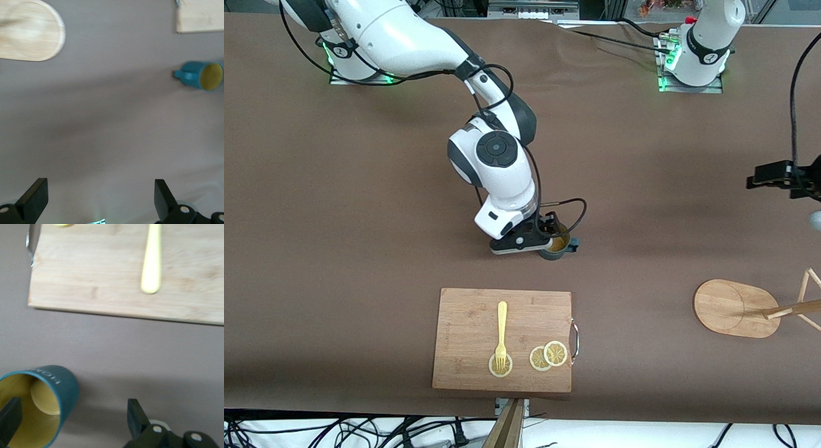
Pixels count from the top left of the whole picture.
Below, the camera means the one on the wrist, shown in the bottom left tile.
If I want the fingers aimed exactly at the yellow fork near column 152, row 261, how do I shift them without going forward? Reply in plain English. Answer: The in-plane displacement between the gripper axis and the yellow fork near column 152, row 261 amounts to 3.8in right and 5.9in up.
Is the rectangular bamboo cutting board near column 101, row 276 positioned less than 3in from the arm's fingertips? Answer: No
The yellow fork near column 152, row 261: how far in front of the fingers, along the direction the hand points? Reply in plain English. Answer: The remaining forward travel before the fingers are even with the yellow fork near column 152, row 261 is 3.7in.
